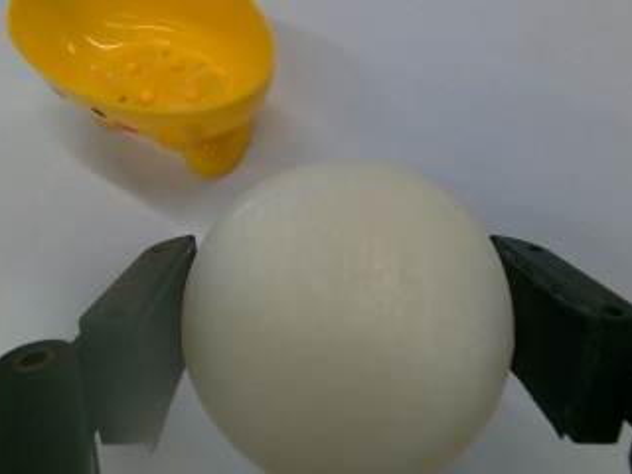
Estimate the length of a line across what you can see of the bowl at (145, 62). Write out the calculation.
Actual span ≈ 8.3 cm
Edge pixels: (54, 89), (267, 89)
Apparent span = 267 - 54 = 213 px
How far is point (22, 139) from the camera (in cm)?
22.8
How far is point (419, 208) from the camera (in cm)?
8.0
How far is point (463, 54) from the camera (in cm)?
21.4
